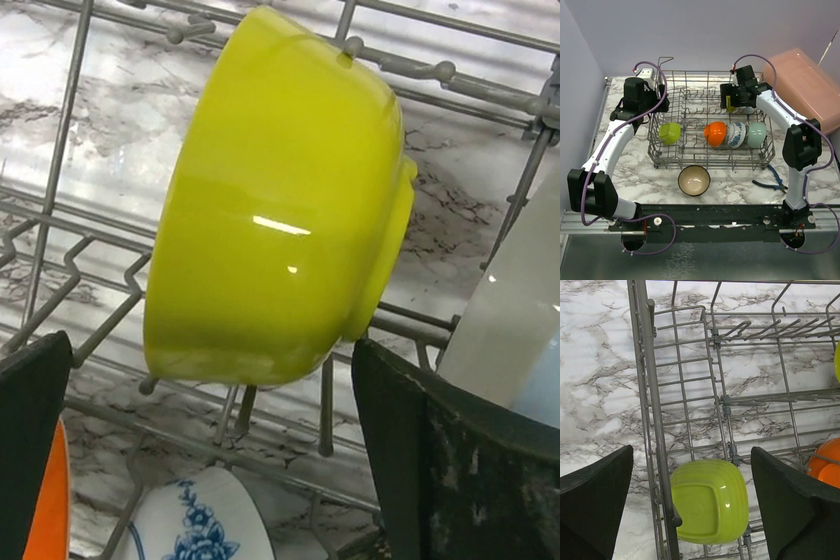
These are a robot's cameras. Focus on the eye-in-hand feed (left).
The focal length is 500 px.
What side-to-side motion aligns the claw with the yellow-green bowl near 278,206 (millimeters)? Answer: right by 16 millimeters
